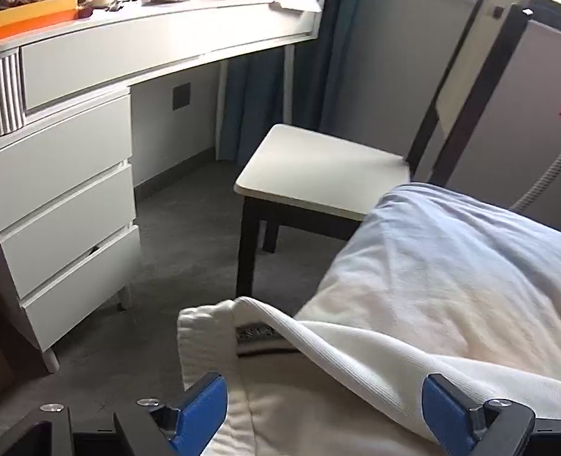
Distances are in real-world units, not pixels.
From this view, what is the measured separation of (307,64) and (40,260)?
121.3cm

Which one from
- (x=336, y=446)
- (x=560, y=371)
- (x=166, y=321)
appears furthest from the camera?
(x=166, y=321)

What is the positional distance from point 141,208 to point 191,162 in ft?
1.097

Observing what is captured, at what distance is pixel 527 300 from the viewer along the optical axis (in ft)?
1.208

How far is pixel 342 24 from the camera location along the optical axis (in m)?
1.516

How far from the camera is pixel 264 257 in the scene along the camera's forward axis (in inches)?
57.24

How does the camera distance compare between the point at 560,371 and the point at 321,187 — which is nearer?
the point at 560,371

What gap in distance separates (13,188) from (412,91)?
140.5 centimetres

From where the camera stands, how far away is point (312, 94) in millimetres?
1674

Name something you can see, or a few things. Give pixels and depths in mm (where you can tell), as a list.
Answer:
- bed [470, 254]: 417 mm
- cream garment [441, 361]

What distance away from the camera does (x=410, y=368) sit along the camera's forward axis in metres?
0.266

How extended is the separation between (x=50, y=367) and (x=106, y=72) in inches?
28.10

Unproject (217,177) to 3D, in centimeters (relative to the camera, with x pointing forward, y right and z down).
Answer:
(184.7, -26.3, -21.3)

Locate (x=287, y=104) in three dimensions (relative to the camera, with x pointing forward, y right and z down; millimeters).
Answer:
(1659, 22, -473)

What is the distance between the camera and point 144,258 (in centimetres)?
140.1

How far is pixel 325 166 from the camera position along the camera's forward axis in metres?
1.093

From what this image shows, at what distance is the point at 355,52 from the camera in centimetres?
164.7

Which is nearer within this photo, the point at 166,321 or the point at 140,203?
the point at 166,321
